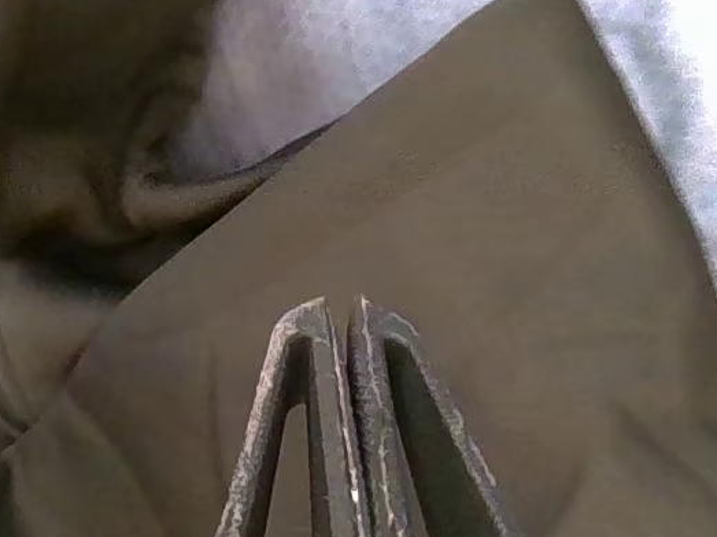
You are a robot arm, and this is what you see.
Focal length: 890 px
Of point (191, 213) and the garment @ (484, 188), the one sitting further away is point (191, 213).
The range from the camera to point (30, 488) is thirty-seven centimetres.
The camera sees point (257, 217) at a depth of thirty-one centimetres.
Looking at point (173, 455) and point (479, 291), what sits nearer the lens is point (479, 291).
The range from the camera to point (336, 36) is thirty-six centimetres.
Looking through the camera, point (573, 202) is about twenty-eight centimetres away.
